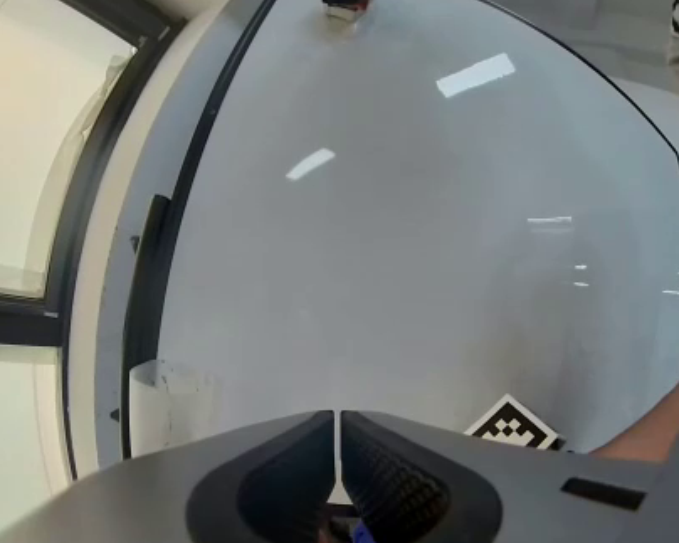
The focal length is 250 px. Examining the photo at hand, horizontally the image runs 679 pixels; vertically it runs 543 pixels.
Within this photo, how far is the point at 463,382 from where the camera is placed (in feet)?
0.843

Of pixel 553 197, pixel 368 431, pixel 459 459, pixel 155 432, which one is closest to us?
pixel 459 459

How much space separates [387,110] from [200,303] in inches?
12.19

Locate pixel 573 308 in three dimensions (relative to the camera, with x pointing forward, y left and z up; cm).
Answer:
(27.9, -33.1, -4.8)

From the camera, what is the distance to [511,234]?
10.92 inches

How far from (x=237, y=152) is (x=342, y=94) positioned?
14.3 centimetres

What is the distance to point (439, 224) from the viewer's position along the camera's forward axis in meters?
0.271

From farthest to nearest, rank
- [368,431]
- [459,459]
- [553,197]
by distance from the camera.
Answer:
[553,197]
[368,431]
[459,459]

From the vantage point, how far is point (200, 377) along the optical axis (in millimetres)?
240

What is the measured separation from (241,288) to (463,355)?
0.253 m

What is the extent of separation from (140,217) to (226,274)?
9.24 inches

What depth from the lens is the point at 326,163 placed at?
0.269 meters

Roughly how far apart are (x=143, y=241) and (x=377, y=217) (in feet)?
0.835

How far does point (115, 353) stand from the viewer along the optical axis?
31.7 cm

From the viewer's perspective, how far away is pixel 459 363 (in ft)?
0.848

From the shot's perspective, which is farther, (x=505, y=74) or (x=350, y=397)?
(x=505, y=74)

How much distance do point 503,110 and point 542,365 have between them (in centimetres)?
36.1

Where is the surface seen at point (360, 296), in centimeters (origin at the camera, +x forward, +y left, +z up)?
(25.9, -2.2, -2.6)

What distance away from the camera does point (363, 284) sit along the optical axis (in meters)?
0.260

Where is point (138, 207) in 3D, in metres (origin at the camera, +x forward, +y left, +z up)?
(0.340, 0.318, 0.105)

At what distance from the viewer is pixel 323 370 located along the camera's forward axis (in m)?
0.250

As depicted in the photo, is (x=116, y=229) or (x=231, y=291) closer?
(x=231, y=291)

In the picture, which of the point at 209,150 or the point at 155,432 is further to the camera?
the point at 209,150
